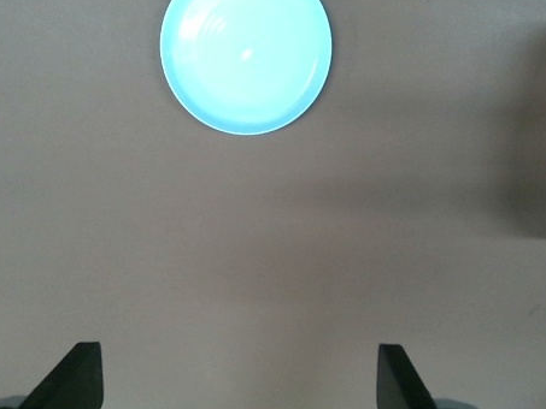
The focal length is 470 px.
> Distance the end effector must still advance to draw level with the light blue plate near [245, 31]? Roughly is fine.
approximately 14 inches
